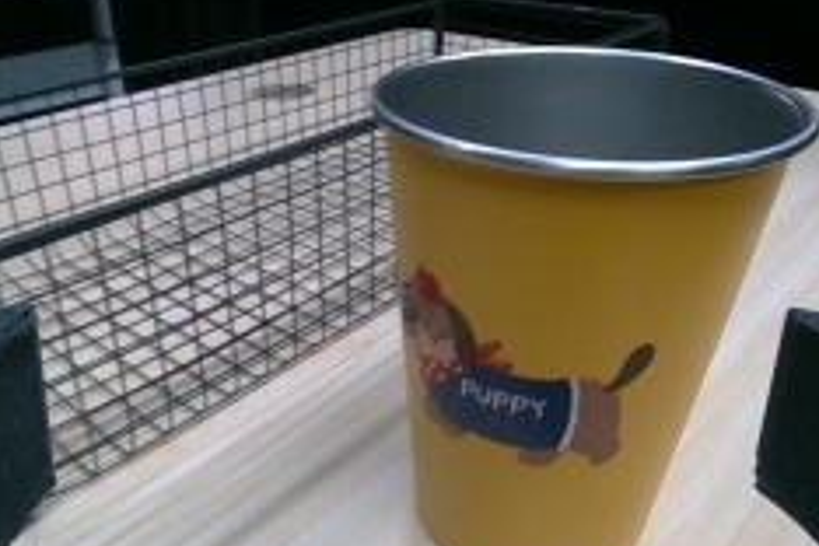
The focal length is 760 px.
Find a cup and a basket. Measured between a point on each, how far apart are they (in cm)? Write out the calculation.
Cup: at (586, 309), depth ≈ 13.4 cm
Basket: at (155, 197), depth ≈ 20.2 cm
Difference across the image ≈ 9.6 cm
Depth difference = 20.2 - 13.4 = 6.8 cm
Straight-line distance = sqrt(difference across the image^2 + depth difference^2) = sqrt(9.6^2 + 6.8^2) = 11.8 cm
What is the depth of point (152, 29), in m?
2.551
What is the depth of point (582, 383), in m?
0.144
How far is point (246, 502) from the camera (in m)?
0.211
